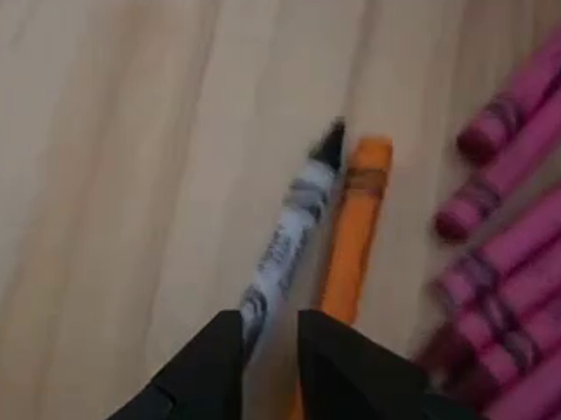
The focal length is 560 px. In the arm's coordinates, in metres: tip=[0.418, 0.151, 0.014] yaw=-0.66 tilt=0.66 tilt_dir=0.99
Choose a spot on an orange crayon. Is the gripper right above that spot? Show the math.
Orange crayon: pixel (339, 261)
Where the gripper would land: (280, 344)
Gap right in the picture ≈ 0.013 m
Gap up in the picture ≈ 0.016 m
Picture right, in the arm's axes = (cos(yaw), sin(yaw)) = (cos(-0.66), sin(-0.66)) = (0.790, -0.613)
Picture up, in the arm's axes = (-sin(yaw), cos(yaw)) = (0.613, 0.790)
Move = gap right · picture right + gap up · picture up = 0.013 · (0.790, -0.613) + 0.016 · (0.613, 0.790) = (0.020, 0.005) m
Goal = tip + move = (0.418, 0.151) + (0.020, 0.005) = (0.438, 0.156) m
Distance to move = √(0.020² + 0.005²) = 0.021 m
Lined up (within 0.02 m)? 0.021 ≥ 0.02, so no
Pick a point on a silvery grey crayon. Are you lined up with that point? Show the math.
Silvery grey crayon: pixel (282, 252)
Where the gripper would land: (280, 344)
Gap right in the picture ≈ 0.001 m
Gap up in the picture ≈ 0.018 m
Picture right, in the arm's axes = (cos(yaw), sin(yaw)) = (cos(-0.66), sin(-0.66)) = (0.790, -0.613)
Picture up, in the arm's axes = (-sin(yaw), cos(yaw)) = (0.613, 0.790)
Move = gap right · picture right + gap up · picture up = 0.001 · (0.790, -0.613) + 0.018 · (0.613, 0.790) = (0.012, 0.014) m
Goal = tip + move = (0.418, 0.151) + (0.012, 0.014) = (0.430, 0.165) m
Distance to move = √(0.012² + 0.014²) = 0.018 m
Lined up (within 0.02 m)? 0.018 < 0.02, so yes
